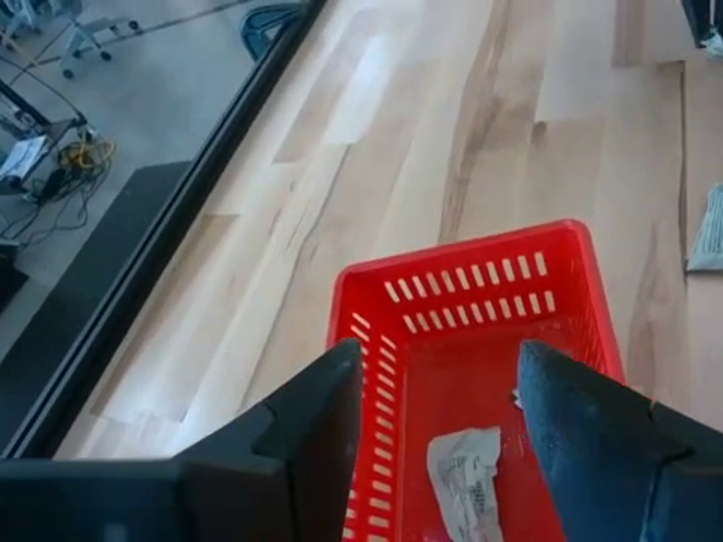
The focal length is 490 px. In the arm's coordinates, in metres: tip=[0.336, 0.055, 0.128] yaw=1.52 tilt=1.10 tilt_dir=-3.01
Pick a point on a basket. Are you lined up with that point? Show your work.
Basket: at (442, 307)
Going straight down, the gripper lands at: (524, 509)
Error right in the image ≈ -0.020 m
Error up in the image ≈ 0.087 m
Image right, in the arm's axes = (cos(yaw), sin(yaw)) = (cos(1.52), sin(1.52)) = (0.051, 0.999)
Image up, in the arm's axes = (-sin(yaw), cos(yaw)) = (-0.999, 0.051)
Move = error right * image right + error up * image up = -0.020 * (0.051, 0.999) + 0.087 * (-0.999, 0.051) = (-0.088, -0.016) m
Goal = tip + move = (0.336, 0.055) + (-0.088, -0.016) = (0.248, 0.039) m
Length of the move = sqrt((-0.088)^2 + (-0.016)^2) = 0.089 m
Lined up (within 0.02 m)? 0.089 >= 0.02, so no
